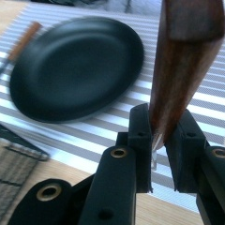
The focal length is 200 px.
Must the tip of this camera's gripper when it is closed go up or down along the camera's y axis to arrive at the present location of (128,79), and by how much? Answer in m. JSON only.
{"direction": "up", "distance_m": 0.053}

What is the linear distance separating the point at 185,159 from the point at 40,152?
0.744ft

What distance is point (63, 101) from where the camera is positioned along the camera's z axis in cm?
30.7

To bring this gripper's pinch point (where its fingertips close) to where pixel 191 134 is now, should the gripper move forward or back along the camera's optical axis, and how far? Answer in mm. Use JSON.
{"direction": "back", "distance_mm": 35}

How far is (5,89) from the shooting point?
36.3 centimetres

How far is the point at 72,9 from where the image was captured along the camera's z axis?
0.442m

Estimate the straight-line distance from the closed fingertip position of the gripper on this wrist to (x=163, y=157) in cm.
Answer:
14.2

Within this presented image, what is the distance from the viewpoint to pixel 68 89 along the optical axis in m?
0.318

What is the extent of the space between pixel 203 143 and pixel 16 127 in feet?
0.977

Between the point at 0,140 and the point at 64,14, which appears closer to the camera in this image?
the point at 0,140

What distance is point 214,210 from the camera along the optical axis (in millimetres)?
64

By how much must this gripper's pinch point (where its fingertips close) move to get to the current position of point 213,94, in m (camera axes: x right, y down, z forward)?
(0.116, -0.032, 0.154)

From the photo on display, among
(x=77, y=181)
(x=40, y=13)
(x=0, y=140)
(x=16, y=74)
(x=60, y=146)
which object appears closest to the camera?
(x=77, y=181)

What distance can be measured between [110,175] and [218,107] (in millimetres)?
240

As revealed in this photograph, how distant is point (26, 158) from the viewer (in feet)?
0.931

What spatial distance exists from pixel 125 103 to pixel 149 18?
19.0cm

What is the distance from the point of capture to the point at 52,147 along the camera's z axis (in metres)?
0.284

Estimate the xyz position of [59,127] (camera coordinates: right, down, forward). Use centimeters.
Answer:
(-7.3, 2.2, 29.7)

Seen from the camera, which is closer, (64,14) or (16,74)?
(16,74)

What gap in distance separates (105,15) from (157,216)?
0.365 m

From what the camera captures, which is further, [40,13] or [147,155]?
[40,13]

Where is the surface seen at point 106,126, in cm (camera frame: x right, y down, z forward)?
(-0.7, 1.8, 28.0)

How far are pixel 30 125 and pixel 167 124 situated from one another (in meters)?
0.272

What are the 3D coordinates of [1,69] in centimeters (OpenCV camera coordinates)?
(-19.7, -7.7, 39.1)

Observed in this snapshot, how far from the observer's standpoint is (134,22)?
378mm

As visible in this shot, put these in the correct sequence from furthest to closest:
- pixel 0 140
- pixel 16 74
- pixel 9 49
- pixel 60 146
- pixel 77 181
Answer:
pixel 9 49
pixel 16 74
pixel 0 140
pixel 60 146
pixel 77 181

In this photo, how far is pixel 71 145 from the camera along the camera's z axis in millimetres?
278
